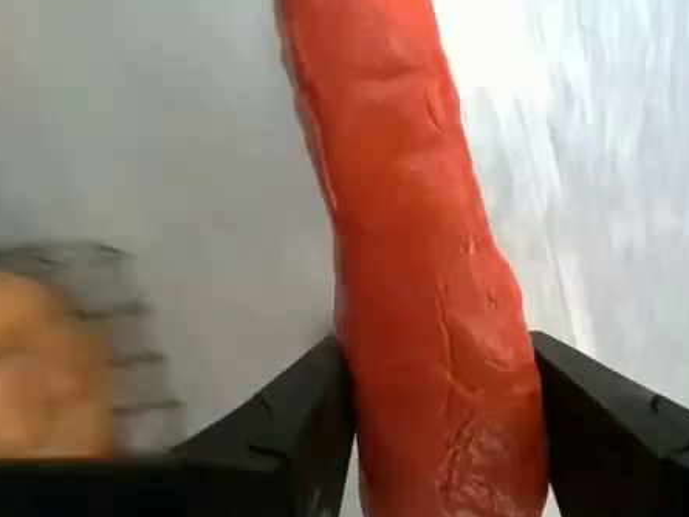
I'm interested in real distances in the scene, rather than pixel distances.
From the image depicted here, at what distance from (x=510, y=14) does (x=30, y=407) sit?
0.800 ft

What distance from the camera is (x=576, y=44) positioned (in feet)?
0.637

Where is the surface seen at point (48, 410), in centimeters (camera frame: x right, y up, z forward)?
(-11.9, -6.2, 21.1)

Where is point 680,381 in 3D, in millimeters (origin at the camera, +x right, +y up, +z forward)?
(170, -62, 234)

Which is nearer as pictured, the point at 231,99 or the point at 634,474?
the point at 634,474

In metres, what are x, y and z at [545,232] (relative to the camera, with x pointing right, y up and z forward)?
(0.091, 0.012, 0.218)

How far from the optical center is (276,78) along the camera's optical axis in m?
0.207

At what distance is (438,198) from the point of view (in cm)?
8.5

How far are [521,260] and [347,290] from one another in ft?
0.509

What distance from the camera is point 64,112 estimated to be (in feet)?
0.713

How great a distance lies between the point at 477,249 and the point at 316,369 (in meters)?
0.034

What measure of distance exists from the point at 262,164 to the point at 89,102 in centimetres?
7.4

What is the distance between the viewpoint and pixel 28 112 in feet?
0.717

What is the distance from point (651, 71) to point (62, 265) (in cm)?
26.8

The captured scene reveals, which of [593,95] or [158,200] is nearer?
[593,95]

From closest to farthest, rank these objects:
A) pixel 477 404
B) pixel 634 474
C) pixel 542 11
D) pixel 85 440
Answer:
pixel 634 474 → pixel 477 404 → pixel 542 11 → pixel 85 440

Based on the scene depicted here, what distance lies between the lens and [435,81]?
8.9 cm

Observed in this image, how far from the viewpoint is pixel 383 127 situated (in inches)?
3.45

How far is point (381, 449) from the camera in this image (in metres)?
0.086

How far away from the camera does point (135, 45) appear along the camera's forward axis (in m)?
0.207

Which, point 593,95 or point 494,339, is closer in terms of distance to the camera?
point 494,339

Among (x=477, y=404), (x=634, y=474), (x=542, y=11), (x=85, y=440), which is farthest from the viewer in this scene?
(x=85, y=440)

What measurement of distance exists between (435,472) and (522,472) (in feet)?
0.048
